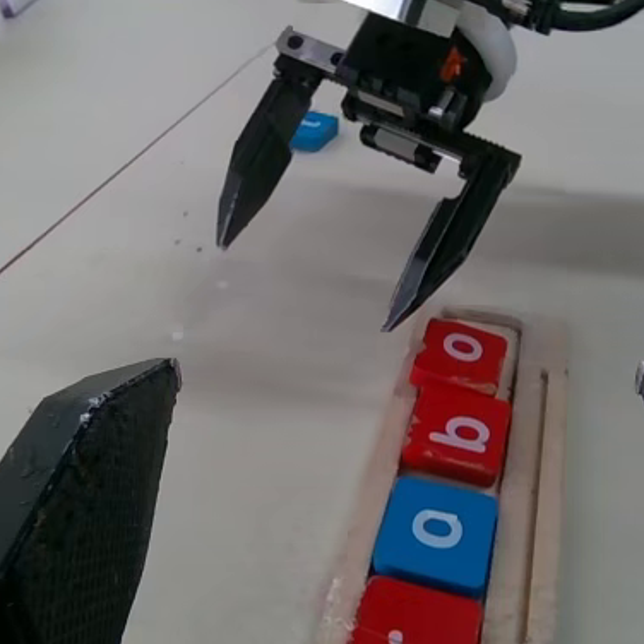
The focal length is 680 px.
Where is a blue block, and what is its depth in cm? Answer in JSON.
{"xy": [437, 533], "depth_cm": 18.9}
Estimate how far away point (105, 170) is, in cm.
36.1
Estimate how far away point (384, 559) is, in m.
0.184
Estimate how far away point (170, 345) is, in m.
0.257
